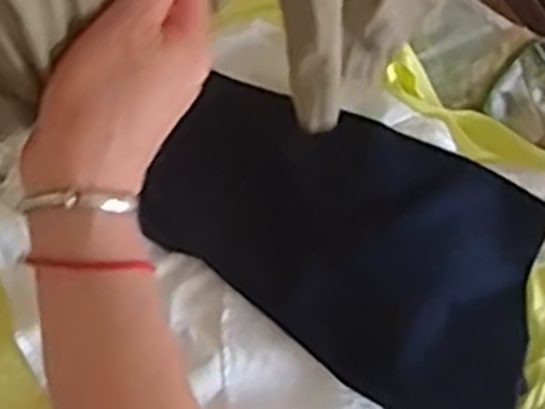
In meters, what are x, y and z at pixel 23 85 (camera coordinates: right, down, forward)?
(-0.099, -0.047, 0.361)

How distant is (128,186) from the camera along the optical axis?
0.362 metres

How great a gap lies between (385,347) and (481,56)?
1.055 ft

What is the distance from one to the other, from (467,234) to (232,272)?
22.8cm

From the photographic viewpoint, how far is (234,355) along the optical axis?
883 millimetres

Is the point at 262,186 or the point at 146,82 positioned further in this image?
the point at 262,186

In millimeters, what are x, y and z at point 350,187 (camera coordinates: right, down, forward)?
(76, -16, 893)

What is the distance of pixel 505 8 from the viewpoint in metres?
1.004

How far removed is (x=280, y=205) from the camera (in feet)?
2.960

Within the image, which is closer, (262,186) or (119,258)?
(119,258)

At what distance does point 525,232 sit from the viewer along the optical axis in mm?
911

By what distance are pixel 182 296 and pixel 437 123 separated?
0.304 m

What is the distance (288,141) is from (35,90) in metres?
0.555

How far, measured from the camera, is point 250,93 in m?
0.913

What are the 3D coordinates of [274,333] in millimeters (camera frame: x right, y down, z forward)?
(1, 124, 887)

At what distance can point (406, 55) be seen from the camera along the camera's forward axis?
2.948 ft

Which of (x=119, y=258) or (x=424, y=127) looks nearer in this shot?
(x=119, y=258)

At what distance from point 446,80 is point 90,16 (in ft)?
2.156

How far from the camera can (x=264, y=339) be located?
886mm

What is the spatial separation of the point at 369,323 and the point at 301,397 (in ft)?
0.316

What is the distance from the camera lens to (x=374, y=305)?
2.870 feet
